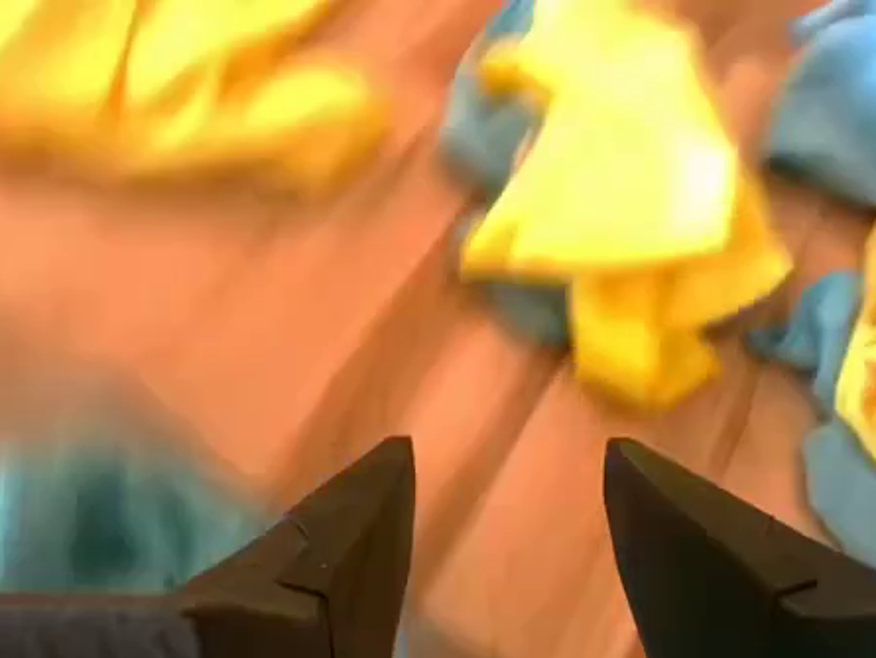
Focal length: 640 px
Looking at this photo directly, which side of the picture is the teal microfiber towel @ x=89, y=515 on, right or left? Left.
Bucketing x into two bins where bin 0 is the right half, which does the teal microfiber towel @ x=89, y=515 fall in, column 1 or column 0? Column 1.
